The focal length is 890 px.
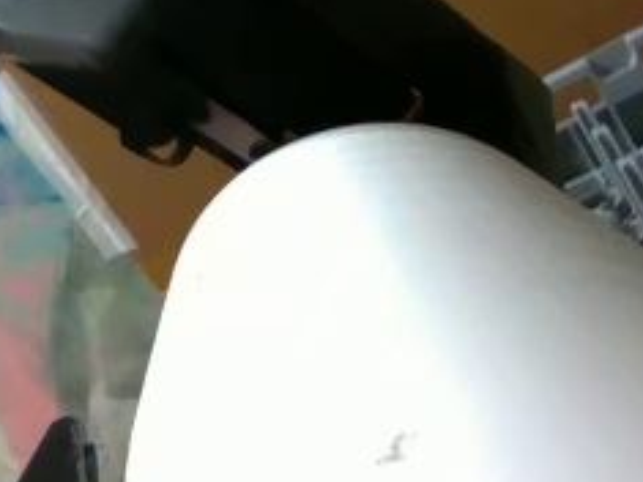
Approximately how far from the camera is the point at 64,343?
99.5cm

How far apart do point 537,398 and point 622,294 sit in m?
0.02

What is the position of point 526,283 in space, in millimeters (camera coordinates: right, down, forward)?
(18, 4, 89)

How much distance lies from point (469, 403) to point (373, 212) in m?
0.04

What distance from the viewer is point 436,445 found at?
0.07 m

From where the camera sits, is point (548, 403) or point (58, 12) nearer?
point (548, 403)

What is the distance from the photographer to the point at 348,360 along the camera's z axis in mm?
80

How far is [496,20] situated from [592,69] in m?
0.12

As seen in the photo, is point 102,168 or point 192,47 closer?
point 192,47

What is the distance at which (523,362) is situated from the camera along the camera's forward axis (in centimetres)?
7.6

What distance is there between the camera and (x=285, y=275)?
9.9cm

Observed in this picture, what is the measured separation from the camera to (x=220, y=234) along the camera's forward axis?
4.78 inches

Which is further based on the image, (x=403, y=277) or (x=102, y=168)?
(x=102, y=168)

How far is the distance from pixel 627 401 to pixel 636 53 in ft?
2.26

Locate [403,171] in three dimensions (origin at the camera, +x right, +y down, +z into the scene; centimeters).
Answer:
(1.0, -0.9, 11.9)

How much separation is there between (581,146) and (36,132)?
0.50 metres

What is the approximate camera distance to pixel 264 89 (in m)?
0.21

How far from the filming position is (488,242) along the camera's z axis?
98 mm

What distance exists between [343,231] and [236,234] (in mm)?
19

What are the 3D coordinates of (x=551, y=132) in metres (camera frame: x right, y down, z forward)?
(0.049, -0.024, 0.212)

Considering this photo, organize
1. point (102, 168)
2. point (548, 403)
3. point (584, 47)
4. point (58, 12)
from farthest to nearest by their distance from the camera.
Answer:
point (102, 168) > point (584, 47) > point (58, 12) > point (548, 403)

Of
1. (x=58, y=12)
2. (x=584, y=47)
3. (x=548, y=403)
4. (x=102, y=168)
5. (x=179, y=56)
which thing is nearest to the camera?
(x=548, y=403)

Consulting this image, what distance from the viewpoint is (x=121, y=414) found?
103.7 centimetres
